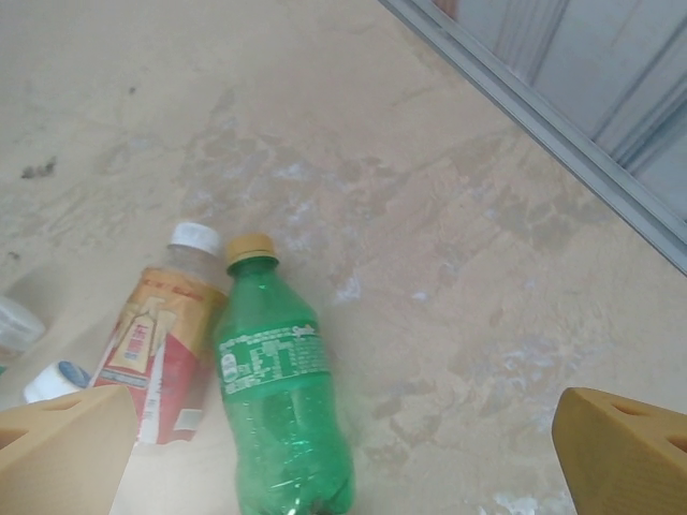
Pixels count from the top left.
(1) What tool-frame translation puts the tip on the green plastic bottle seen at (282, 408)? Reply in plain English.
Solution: You'd move 3.1 cm to the left, 9.1 cm down and 8.5 cm forward.
